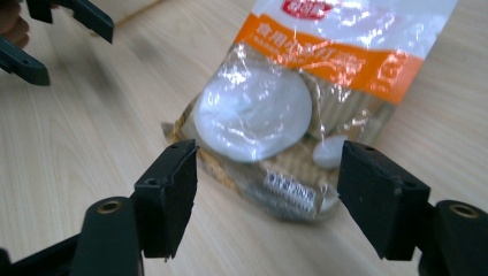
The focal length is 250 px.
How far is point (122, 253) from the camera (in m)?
0.05
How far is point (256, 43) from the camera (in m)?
0.21
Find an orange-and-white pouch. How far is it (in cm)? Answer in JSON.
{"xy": [305, 89], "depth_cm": 18.0}
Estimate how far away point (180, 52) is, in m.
0.28
